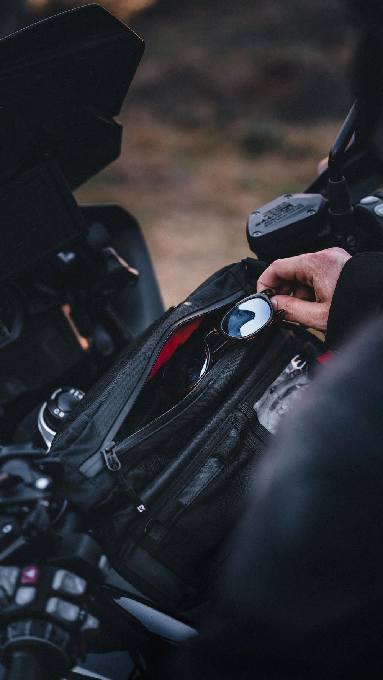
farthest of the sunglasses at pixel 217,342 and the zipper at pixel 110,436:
sunglasses
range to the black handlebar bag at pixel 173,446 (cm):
57.0
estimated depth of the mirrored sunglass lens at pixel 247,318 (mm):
611
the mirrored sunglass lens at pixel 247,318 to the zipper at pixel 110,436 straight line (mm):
171
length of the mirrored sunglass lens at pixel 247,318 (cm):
4.9
